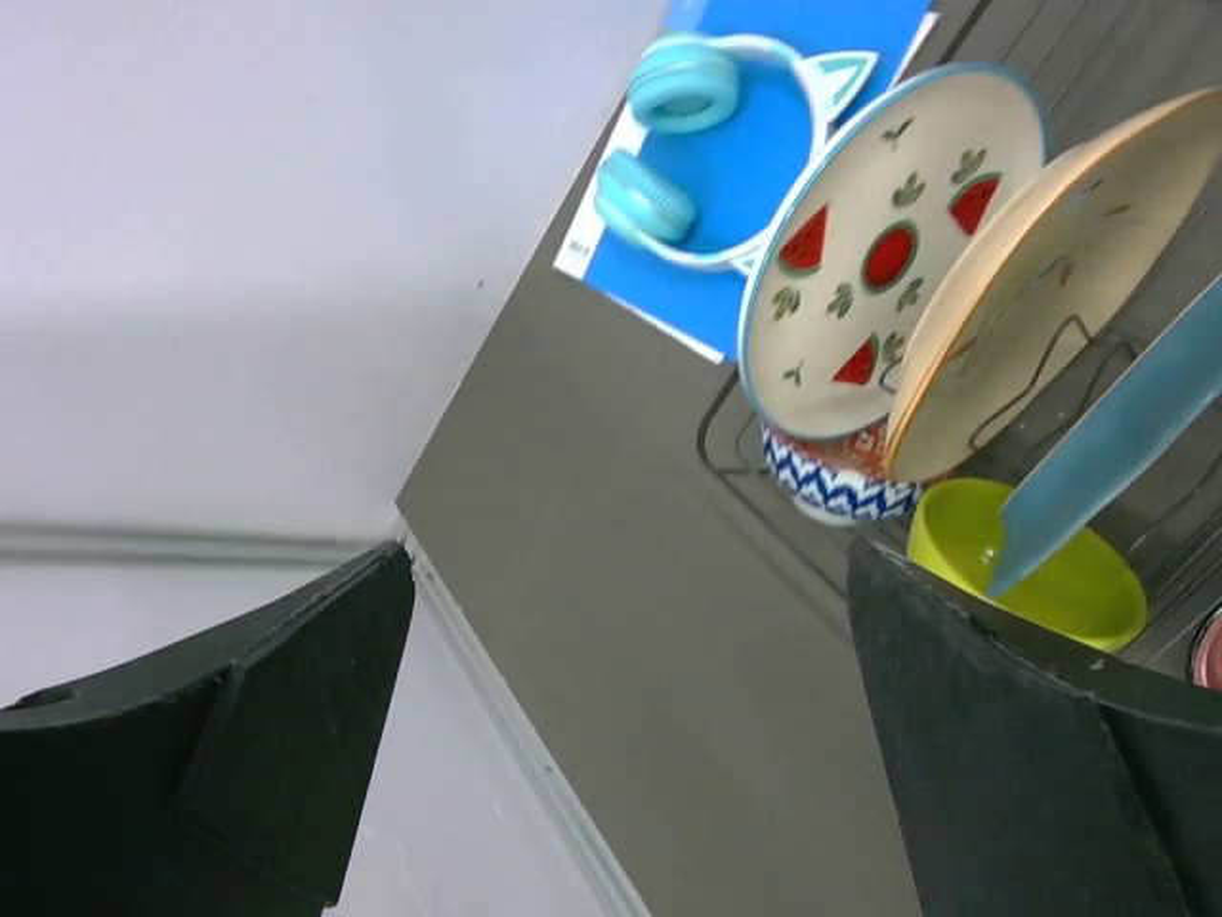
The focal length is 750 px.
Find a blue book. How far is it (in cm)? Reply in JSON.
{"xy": [736, 167], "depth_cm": 60.3}
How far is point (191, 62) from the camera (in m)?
0.503
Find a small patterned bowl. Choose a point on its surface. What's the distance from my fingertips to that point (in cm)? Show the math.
Where the fingertips would meet: pixel (625, 556), depth ≈ 14.9 cm
Small patterned bowl: pixel (833, 482), depth ≈ 39.3 cm
Forward = object depth − fingertip depth = 39.3 − 14.9 = 24.4 cm
Right of the fingertips ≈ 11.1 cm
Down from the fingertips ≈ -0.7 cm
Distance = √(forward² + right² + down²) = √(24.4² + 11.1² + (-0.7)²) = 26.8 cm
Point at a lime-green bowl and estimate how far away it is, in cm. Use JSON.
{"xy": [1083, 593], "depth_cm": 37.2}
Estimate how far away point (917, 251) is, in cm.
40.5
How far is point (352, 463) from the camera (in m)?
0.790
